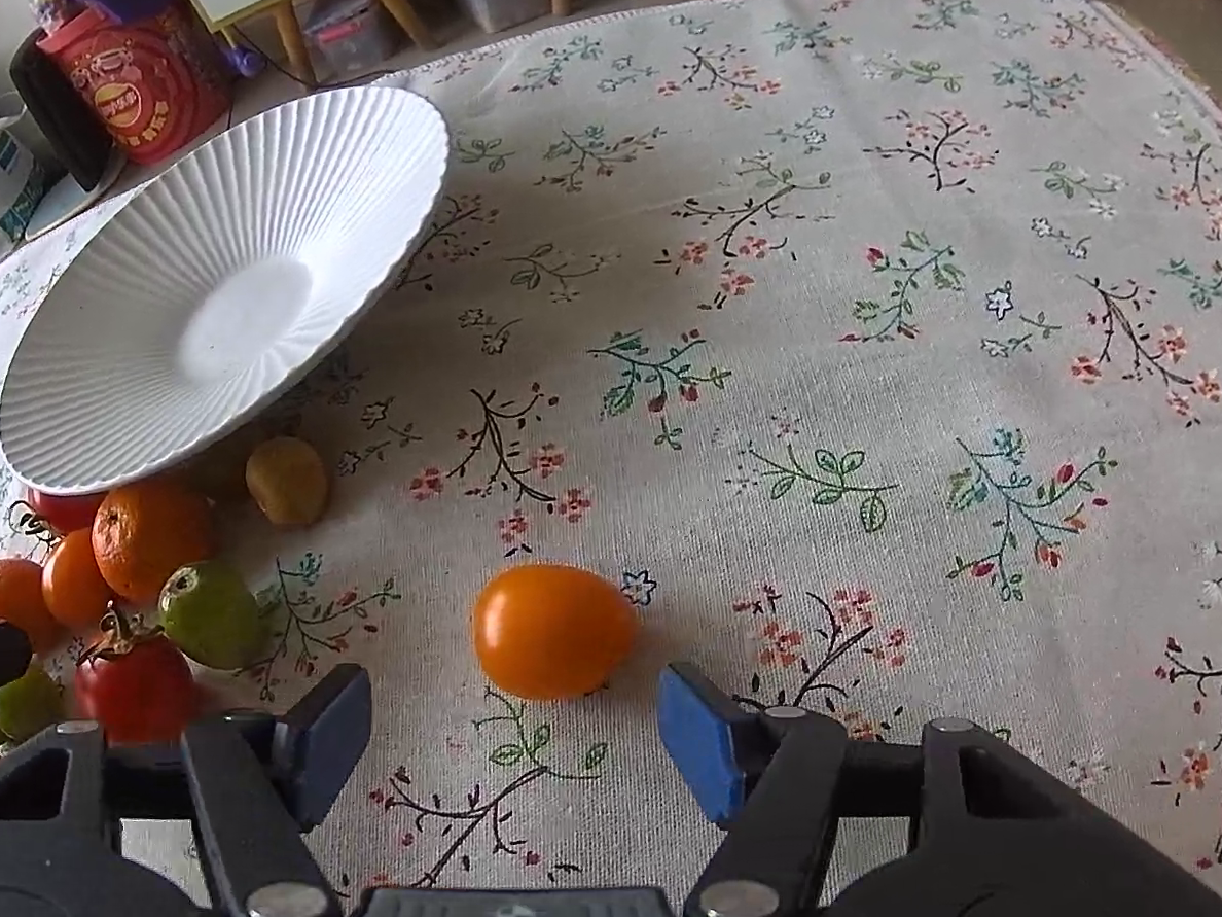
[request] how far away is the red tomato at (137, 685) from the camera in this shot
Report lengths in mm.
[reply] ~186 mm
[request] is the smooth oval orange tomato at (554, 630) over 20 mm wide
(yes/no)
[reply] Yes
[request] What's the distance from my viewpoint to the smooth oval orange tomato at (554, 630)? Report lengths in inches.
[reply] ~6.5 in
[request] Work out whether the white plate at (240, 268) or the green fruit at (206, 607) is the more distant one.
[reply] The white plate
